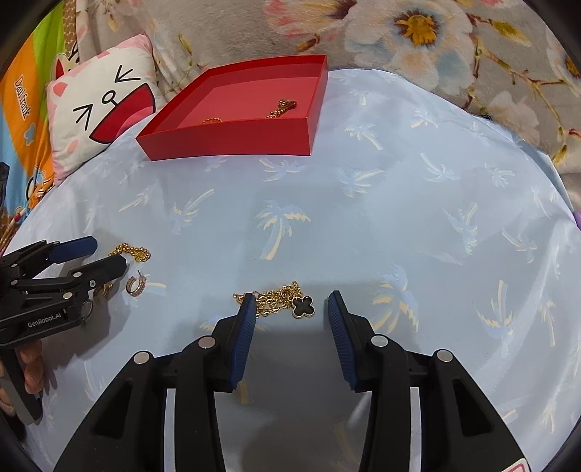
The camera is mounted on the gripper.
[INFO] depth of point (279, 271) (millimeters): 143
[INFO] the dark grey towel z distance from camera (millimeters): not in this picture
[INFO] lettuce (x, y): not found
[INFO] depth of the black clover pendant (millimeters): 126
